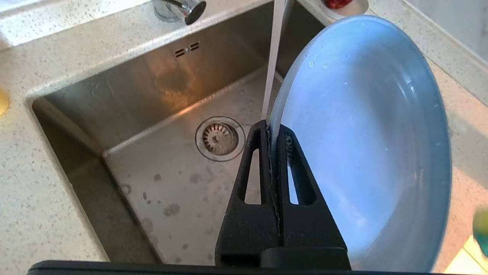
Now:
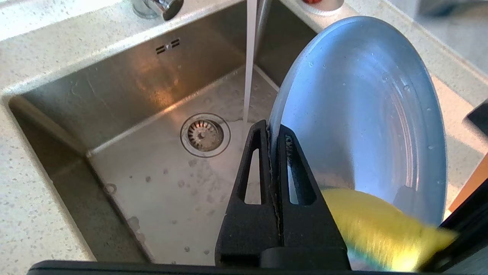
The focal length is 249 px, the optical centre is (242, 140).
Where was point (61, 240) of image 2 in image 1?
[80, 245]
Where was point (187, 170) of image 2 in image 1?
[201, 173]
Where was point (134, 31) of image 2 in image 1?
[155, 35]
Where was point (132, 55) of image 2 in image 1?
[151, 58]
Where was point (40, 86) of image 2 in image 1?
[62, 88]
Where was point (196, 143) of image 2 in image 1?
[211, 147]
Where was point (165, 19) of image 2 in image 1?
[187, 23]
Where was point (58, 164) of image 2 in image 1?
[76, 165]
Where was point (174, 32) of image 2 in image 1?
[193, 36]
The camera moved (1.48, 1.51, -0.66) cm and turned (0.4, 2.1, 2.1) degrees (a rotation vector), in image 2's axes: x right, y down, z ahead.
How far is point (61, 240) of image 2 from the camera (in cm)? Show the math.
Match in image 1: (80, 245)
Lens distortion: small
Without the rotation = (80, 245) rotated by (-0.4, -2.1, -2.1) degrees = (70, 256)
Disparity in y = 256 - 240 = 16 px
Pixels from centre = 256 - 140 = 116 px
Depth = (focal length * move down - pixels from centre * move ahead) / disparity = (249 * 1.51 - 116 * (-0.66)) / 16 = (375.99 - (-76.56)) / 16 = 452.55 / 16 = 28.3 cm
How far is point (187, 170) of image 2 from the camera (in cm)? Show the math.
Match in image 1: (201, 173)
Lens distortion: small
Without the rotation = (201, 173) rotated by (-0.4, -2.1, -2.1) degrees = (193, 177)
Disparity in y = 177 - 170 = 7 px, too small to triangulate
Depth ≈ 56.6 cm
